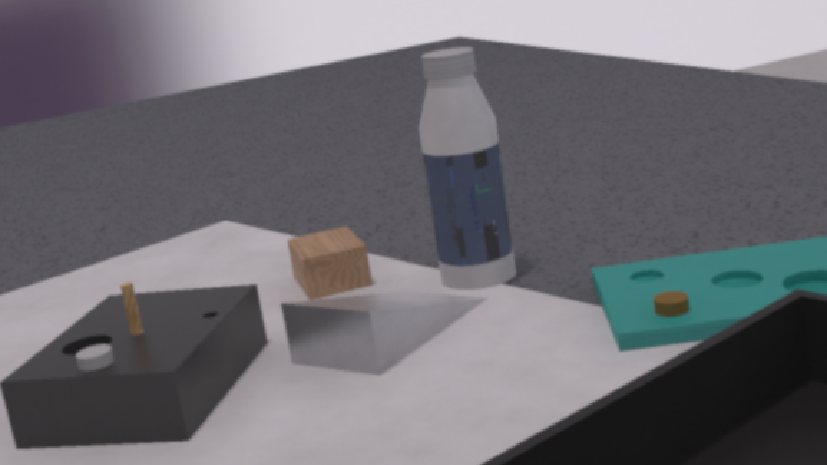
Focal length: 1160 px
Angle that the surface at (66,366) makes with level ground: 0°
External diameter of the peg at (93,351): 1.6 cm
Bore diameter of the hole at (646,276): 1.9 cm
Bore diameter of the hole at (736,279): 2.7 cm
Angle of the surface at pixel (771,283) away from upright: 90°
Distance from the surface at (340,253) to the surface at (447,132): 10.6 cm
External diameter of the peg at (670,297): 1.7 cm
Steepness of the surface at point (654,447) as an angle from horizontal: 90°
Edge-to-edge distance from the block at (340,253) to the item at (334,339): 2.8 cm
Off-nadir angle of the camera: 74°
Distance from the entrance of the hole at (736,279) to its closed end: 0.4 cm
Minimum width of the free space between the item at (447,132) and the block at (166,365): 11.3 cm
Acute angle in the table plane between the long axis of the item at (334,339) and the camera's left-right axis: 56°
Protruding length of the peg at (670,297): 0.7 cm
